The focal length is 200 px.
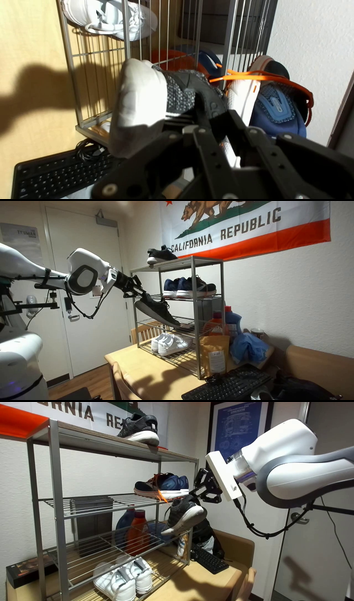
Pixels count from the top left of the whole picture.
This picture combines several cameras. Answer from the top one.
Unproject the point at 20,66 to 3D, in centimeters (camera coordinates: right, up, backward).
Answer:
(-33.7, 7.2, -43.5)

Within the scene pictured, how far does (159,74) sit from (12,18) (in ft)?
1.36

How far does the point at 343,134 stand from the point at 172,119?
48.6cm

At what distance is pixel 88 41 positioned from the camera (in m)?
0.55

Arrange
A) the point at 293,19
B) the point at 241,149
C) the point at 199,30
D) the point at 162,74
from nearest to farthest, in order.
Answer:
the point at 241,149
the point at 162,74
the point at 199,30
the point at 293,19

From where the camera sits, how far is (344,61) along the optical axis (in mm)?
726

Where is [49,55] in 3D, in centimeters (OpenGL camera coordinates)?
(-30.3, 10.3, -47.5)

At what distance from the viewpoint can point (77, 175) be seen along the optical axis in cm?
60.7

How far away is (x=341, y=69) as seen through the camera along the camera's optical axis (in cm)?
73.6

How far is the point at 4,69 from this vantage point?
16.25 inches

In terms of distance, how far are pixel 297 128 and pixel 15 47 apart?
0.53 metres

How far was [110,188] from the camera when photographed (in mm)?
82

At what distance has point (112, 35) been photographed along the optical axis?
24.03 inches

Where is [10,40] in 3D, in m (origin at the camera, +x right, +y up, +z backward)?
(-0.337, 0.120, -0.407)

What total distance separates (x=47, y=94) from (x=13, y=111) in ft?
0.25

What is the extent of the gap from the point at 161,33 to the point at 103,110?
376 mm

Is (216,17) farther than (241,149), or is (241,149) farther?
(216,17)

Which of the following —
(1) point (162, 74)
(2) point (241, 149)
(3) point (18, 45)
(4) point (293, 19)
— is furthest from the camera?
(4) point (293, 19)

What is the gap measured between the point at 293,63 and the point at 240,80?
2.080 feet

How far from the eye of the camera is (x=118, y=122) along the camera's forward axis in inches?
5.84

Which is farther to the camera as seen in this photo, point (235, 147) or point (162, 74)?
point (162, 74)

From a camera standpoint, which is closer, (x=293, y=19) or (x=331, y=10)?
(x=331, y=10)

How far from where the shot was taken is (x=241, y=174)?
0.303 ft
